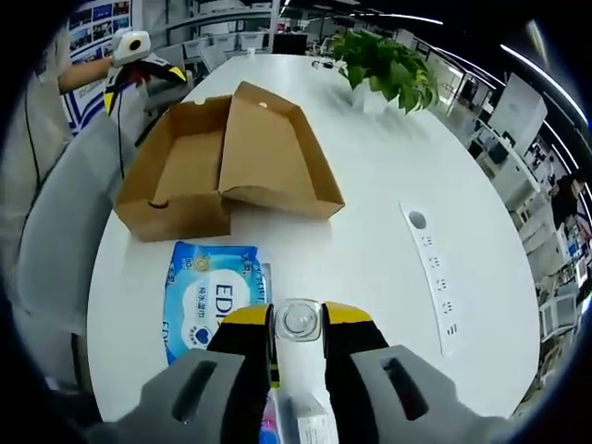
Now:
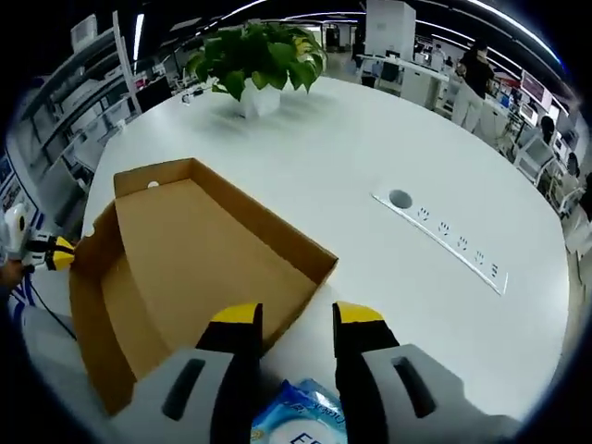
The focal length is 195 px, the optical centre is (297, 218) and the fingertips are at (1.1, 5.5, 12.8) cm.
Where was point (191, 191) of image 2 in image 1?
[285, 125]
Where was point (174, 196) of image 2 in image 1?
[273, 121]
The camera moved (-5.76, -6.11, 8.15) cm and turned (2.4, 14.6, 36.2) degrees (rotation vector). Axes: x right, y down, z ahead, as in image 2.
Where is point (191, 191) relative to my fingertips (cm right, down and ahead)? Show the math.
Same point in image 1: (285, 125)
Lens distortion: too large to triangulate
Depth ≈ 27.0 cm
Right of the camera ≈ -16.5 cm
Down from the camera ≈ -4.3 cm
Offset = (right, down, depth) - fingertips = (-16.5, -4.3, 27.0) - (1.1, 5.5, 12.8) = (-17.6, -9.8, 14.2) cm
Between the fingers? no
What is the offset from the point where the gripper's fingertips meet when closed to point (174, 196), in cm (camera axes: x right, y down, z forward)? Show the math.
Same point in image 1: (273, 121)
Lens distortion: too large to triangulate
Depth ≈ 24.6 cm
Right of the camera ≈ -18.1 cm
Down from the camera ≈ -3.3 cm
Offset = (right, down, depth) - fingertips = (-18.1, -3.3, 24.6) - (1.1, 5.5, 12.8) = (-19.2, -8.8, 11.8) cm
Between the fingers? no
